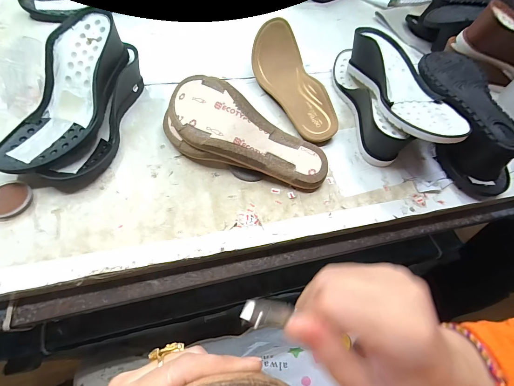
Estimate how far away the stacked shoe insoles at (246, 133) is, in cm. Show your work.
Endpoints: (167, 110), (327, 158)
Real size ≈ 20.9 cm
Size in the image = √((327 - 167)² + (158 - 110)²) = 167 px
Focal length ≈ 260 px
Depth = focal length × real size / size in the image = 260 × 20.9 / 167 = 32.5 cm
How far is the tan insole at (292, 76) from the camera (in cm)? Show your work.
Endpoints: (260, 26), (324, 142)
Real size ≈ 20.9 cm
Size in the image = √((324 - 260)² + (142 - 26)²) = 132 px
Depth = focal length × real size / size in the image = 260 × 20.9 / 132 = 41.2 cm
